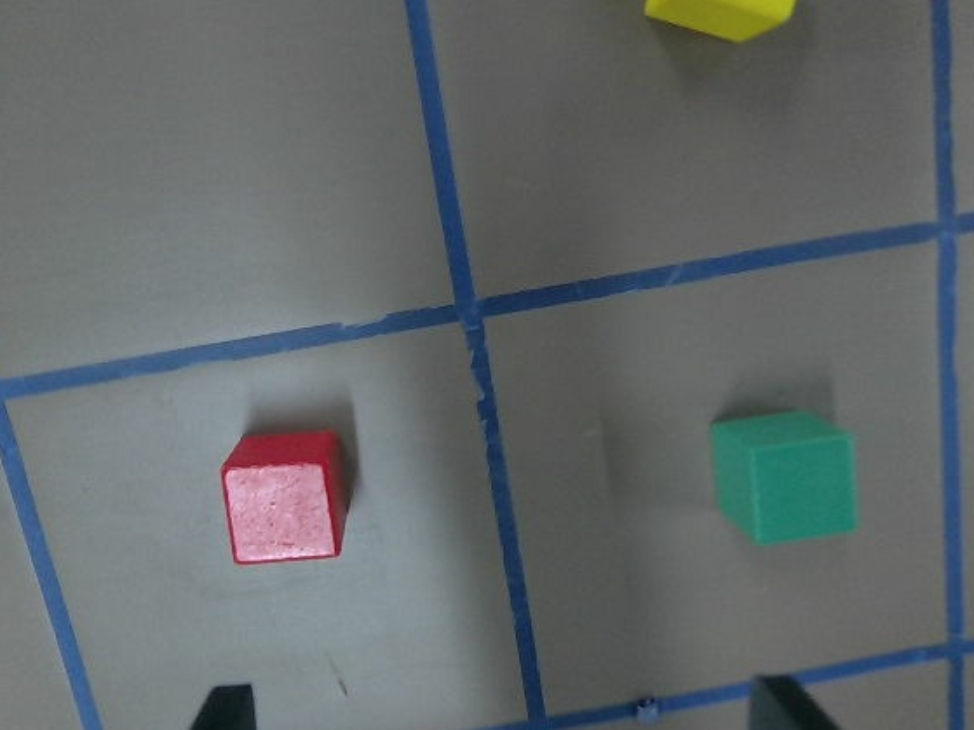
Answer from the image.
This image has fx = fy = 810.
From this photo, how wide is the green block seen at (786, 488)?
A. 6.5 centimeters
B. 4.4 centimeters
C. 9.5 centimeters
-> A
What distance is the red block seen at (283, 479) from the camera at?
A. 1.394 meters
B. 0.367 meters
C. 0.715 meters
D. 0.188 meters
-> B
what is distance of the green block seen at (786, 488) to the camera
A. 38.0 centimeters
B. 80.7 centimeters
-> A
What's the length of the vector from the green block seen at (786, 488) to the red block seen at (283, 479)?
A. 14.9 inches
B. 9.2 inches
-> B
